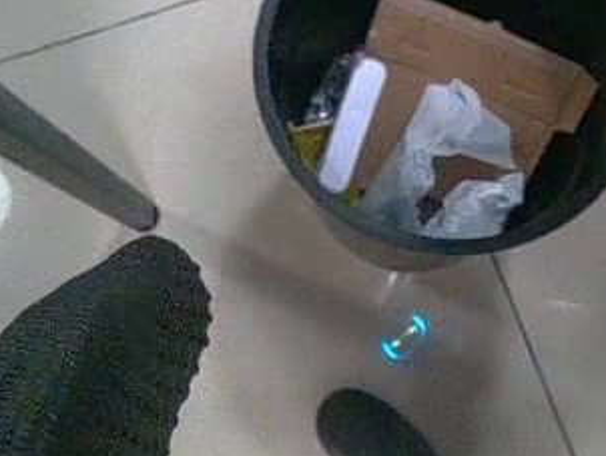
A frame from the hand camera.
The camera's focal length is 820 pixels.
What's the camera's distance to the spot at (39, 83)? About 762 millimeters from the camera.
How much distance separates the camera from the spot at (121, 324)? Approximately 82 millimeters.
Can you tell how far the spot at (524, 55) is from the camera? It's 583 millimeters away.
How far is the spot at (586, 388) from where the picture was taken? 693 millimeters.
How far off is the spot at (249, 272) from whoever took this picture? Estimated at 721 millimeters.
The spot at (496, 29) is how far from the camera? Approximately 581 millimeters.
